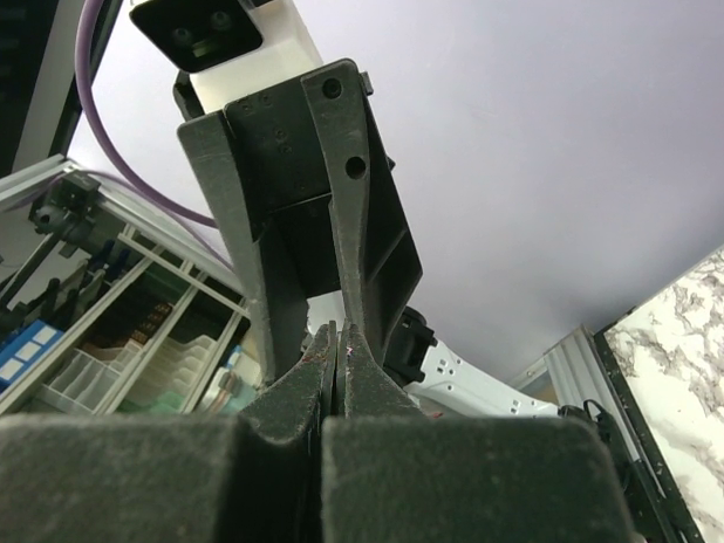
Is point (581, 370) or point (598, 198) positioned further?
point (581, 370)

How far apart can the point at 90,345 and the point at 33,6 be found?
166.3 centimetres

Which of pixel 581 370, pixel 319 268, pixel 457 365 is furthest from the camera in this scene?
pixel 581 370

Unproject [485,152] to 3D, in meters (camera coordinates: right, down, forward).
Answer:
(0.188, -0.181, 0.700)

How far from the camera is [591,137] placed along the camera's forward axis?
66.9 cm

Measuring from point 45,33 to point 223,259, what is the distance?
2.375 metres

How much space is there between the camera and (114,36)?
0.663m

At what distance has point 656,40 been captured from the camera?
0.595 meters

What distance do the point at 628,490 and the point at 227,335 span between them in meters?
2.362

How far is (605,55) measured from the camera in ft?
2.004

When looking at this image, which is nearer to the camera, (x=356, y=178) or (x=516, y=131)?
(x=356, y=178)

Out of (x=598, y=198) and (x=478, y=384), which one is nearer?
(x=478, y=384)

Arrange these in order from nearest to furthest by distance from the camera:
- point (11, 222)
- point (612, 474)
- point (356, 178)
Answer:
point (612, 474) < point (356, 178) < point (11, 222)

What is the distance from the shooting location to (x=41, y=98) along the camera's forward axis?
8.248 feet

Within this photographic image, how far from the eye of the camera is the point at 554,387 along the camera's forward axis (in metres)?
0.820

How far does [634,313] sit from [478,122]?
1.363ft

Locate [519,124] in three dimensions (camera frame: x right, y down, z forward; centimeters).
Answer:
(23.1, -21.6, 67.2)

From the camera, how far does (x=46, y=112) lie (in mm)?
2555

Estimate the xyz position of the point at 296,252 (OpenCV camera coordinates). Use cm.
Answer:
(-3.0, -0.9, 21.4)

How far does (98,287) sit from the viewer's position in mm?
2492

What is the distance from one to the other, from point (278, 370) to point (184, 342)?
2.635 m

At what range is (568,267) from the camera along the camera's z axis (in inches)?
31.03

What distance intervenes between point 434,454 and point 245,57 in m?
0.206
